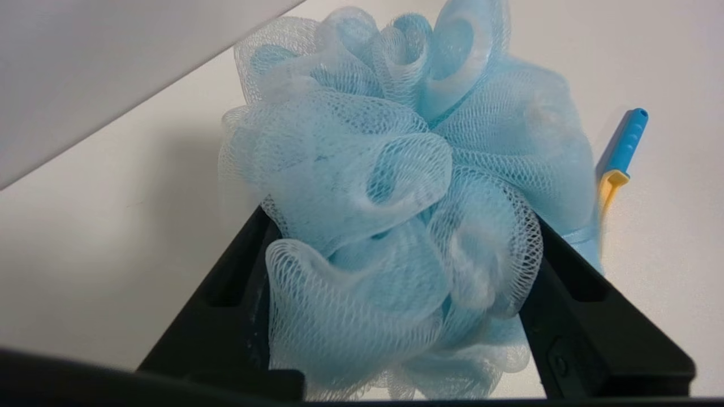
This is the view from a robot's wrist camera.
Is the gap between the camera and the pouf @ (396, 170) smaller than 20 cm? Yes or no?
yes
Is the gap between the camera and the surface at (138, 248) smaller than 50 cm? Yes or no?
yes
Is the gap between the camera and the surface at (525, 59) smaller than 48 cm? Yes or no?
yes
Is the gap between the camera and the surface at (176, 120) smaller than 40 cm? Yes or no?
yes
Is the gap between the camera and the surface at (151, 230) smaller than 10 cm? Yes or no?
no
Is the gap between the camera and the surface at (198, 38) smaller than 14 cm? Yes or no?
no
